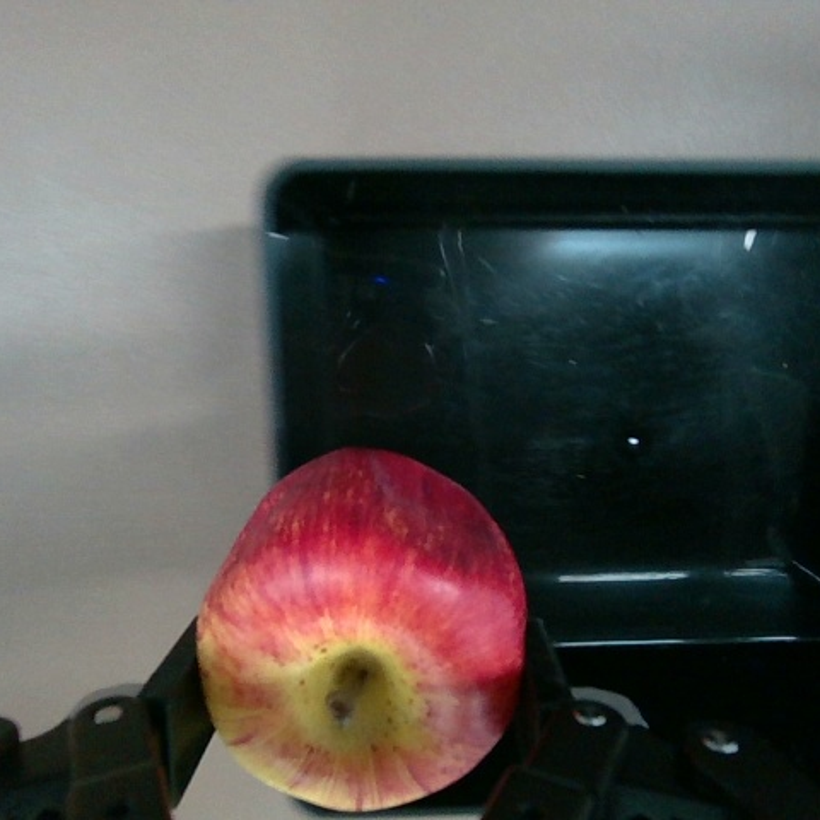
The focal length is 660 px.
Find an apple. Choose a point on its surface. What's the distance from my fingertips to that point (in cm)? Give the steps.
Where the fingertips would meet: at (367, 667), depth ~ 16.4 cm
Apple: at (363, 610), depth ~ 12.0 cm
Ahead = object depth - fingertip depth = 12.0 - 16.4 = -4.4 cm
Right of the fingertips ~ 0.2 cm
Down from the fingertips ~ -2.7 cm
Total distance = sqrt(ahead**2 + right**2 + down**2) = sqrt((-4.4)**2 + 0.2**2 + (-2.7)**2) = 5.2 cm
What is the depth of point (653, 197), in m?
0.255
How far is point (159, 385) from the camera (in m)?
0.318
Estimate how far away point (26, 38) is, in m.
0.283
